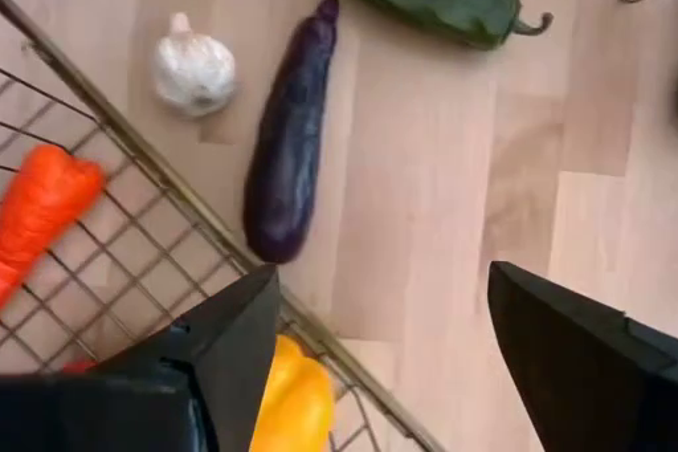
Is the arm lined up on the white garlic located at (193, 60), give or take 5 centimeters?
No
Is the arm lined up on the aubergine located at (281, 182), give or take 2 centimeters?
No
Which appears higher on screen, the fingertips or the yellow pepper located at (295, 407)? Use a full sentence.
In the picture, the fingertips appear higher than the yellow pepper located at (295, 407).
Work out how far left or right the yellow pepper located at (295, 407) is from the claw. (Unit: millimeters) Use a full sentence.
The lateral move that lines the hand up with the yellow pepper located at (295, 407) is 32 millimeters left.
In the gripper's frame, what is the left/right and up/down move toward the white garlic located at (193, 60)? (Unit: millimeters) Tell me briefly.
The gripper should go 89 millimeters left and 52 millimeters up.
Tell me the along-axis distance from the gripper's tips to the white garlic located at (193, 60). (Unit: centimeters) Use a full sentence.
The gripper's remaining advance to be level with the white garlic located at (193, 60) is 14.7 centimeters.
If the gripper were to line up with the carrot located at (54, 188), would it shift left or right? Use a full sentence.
Measured against the claw, the carrot located at (54, 188) lies left.
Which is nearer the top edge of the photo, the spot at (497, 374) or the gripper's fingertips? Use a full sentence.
The gripper's fingertips are nearer the top of the photo than the spot at (497, 374).
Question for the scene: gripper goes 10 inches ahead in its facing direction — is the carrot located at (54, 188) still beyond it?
No
